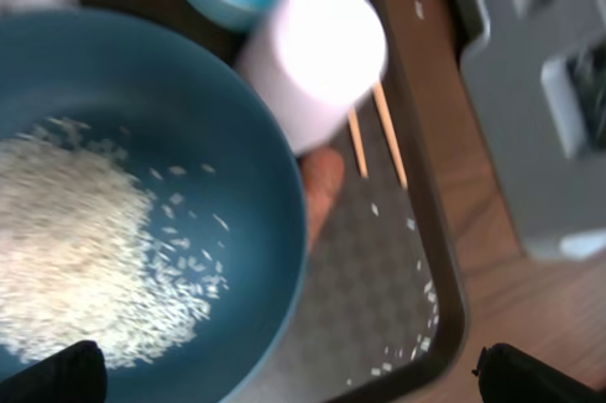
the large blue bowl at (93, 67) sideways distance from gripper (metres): left by 0.103
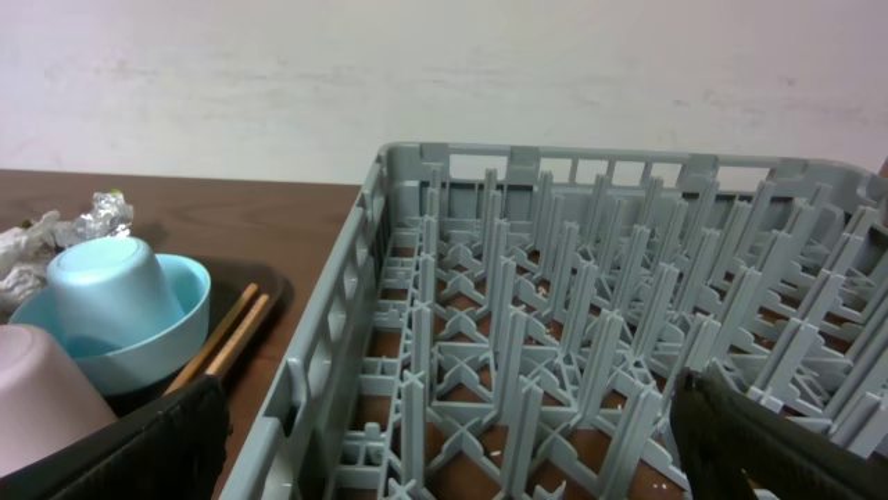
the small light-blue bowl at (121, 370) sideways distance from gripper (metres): left by 0.199
